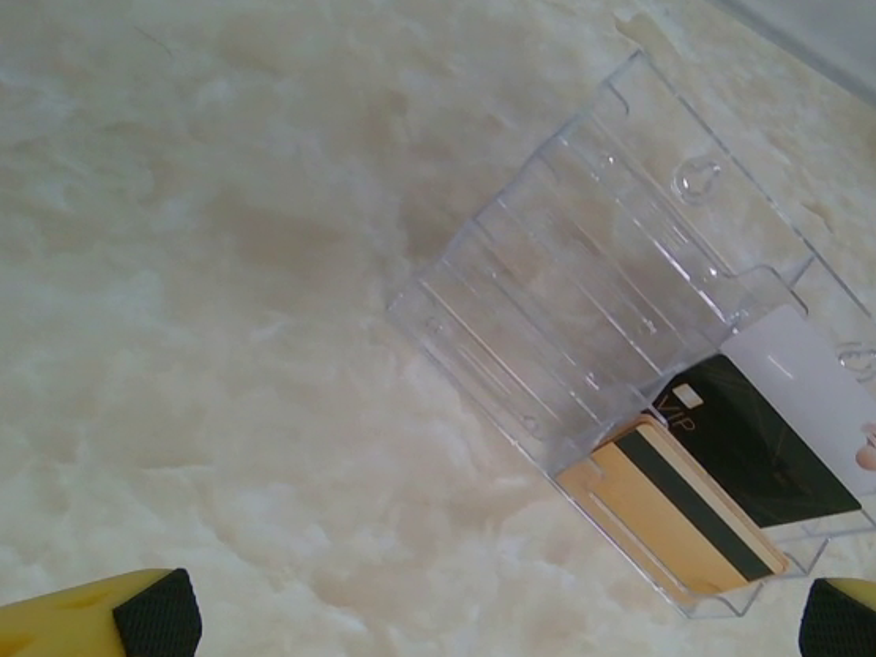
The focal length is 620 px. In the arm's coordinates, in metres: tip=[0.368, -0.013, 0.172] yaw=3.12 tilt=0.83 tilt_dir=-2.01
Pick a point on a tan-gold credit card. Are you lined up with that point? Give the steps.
Tan-gold credit card: at (685, 526)
Where the gripper would land if it went straight down: (325, 576)
Error right in the picture ≈ 0.143 m
Error up in the picture ≈ 0.020 m
Picture right, in the arm's axes = (cos(yaw), sin(yaw)) = (cos(3.12), sin(3.12)) = (-1.000, 0.022)
Picture up, in the arm's axes = (-sin(yaw), cos(yaw)) = (-0.022, -1.000)
Move = error right · picture right + error up · picture up = 0.143 · (-1.000, 0.022) + 0.020 · (-0.022, -1.000) = (-0.143, -0.017) m
Target = tip + move = (0.368, -0.013) + (-0.143, -0.017) = (0.225, -0.030) m
Distance to move = √((-0.143)² + (-0.017)²) = 0.144 m
Lined up (within 0.02 m)? 0.144 ≥ 0.02, so no
